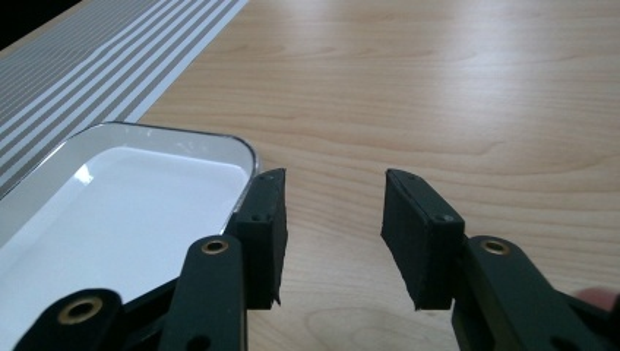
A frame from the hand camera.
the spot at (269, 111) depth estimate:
0.244 meters
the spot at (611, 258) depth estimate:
0.138 meters
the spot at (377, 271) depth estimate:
0.153 meters
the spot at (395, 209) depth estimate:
0.092 meters
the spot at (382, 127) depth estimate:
0.213 meters
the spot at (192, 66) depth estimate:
0.312 meters
